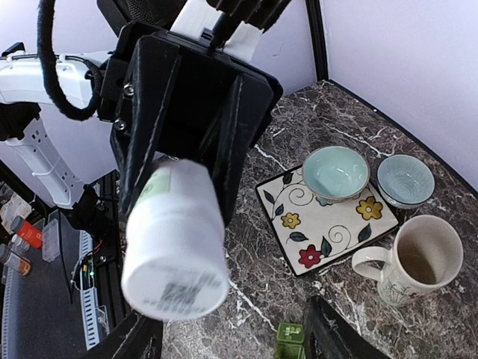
To put the teal bowl near (x=336, y=171) at the flowered tile, which way in the frame must it move? Answer with up or down. -> down
gripper needs to back off from the white pill bottle — up or down in the frame? -> down
To bring the white pill bottle to the teal bowl near (x=336, y=171), should the robot move it toward the left or the right side of the image? -> right
Would the fingers be to the left of the flowered tile in this picture? -> yes
Okay, so there's the teal bowl near (x=336, y=171). Is the white pill bottle farther from the camera than that, or closer? -> closer
